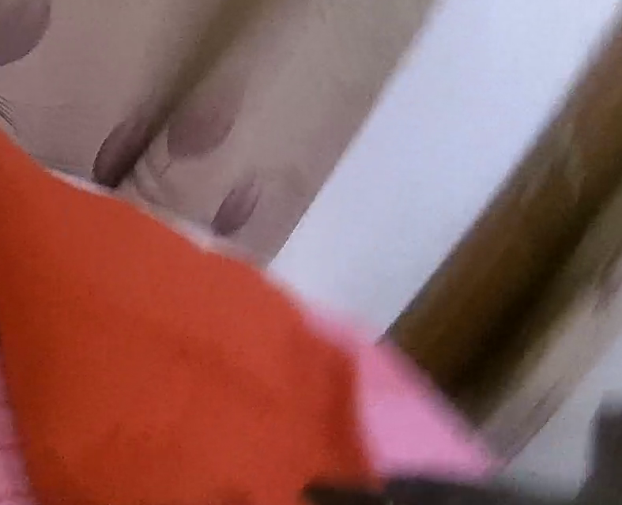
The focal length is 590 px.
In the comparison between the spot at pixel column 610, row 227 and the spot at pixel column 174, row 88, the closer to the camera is the spot at pixel column 174, row 88.
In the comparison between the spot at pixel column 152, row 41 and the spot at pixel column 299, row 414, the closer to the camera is the spot at pixel column 299, row 414.
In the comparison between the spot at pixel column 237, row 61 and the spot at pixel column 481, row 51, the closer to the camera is the spot at pixel column 237, row 61.
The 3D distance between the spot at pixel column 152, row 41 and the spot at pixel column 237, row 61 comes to 0.073 m.
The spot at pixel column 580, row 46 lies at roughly 0.894 m from the camera.
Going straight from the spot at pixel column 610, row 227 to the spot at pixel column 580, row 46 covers 0.552 m.
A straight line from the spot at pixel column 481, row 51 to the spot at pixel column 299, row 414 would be 0.614 m long.
